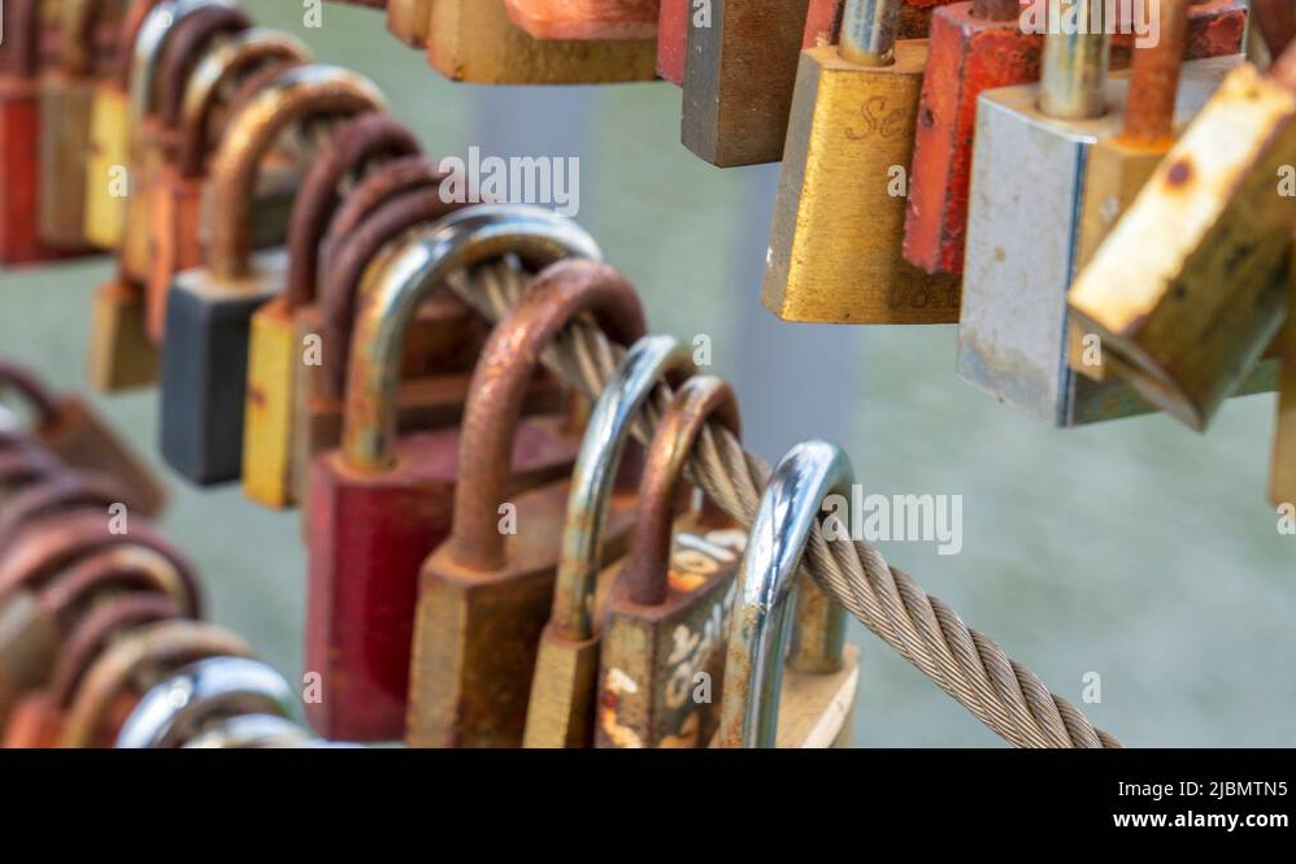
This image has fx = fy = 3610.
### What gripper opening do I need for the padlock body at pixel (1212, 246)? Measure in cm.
3.7 cm

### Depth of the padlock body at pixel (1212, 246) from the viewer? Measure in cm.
40.3 cm

